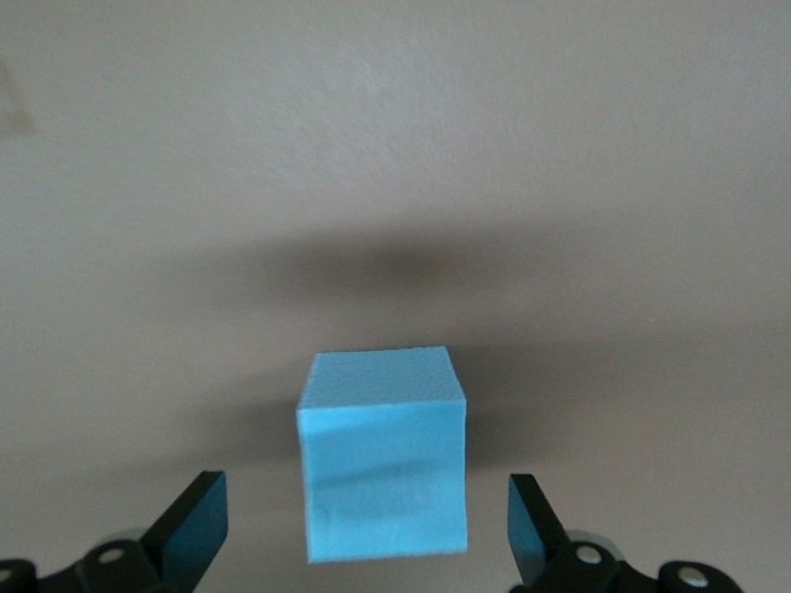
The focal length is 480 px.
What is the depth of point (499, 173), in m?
0.207
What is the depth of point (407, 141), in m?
0.202
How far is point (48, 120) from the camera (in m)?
0.193
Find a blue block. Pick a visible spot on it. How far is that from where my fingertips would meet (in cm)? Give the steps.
Where the fingertips would meet: at (369, 482), depth ≈ 16.4 cm
Blue block: at (380, 413), depth ≈ 17.0 cm
Forward = object depth − fingertip depth = 17.0 − 16.4 = 0.6 cm
Right of the fingertips ≈ 0.3 cm
Down from the fingertips ≈ -2.3 cm
Straight-line distance = √(forward² + right² + down²) = √(0.6² + 0.3² + (-2.3)²) = 2.4 cm
